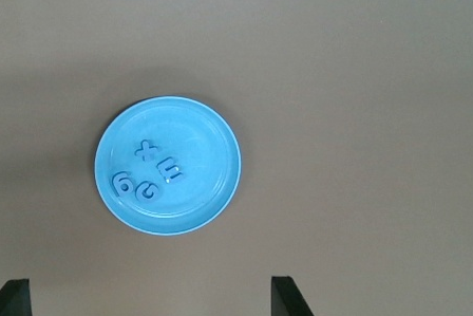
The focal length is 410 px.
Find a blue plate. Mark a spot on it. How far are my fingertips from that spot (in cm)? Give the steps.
Where the fingertips would meet: pixel (150, 284), depth ≈ 16.4 cm
Blue plate: pixel (169, 154), depth ≈ 56.3 cm
Forward = object depth − fingertip depth = 56.3 − 16.4 = 39.9 cm
Right of the fingertips ≈ -0.1 cm
Down from the fingertips ≈ -3.4 cm
Distance = √(forward² + right² + down²) = √(39.9² + (-0.1)² + (-3.4)²) = 40.0 cm
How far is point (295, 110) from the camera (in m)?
0.569
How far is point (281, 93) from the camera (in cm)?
56.1
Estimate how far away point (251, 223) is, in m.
0.611
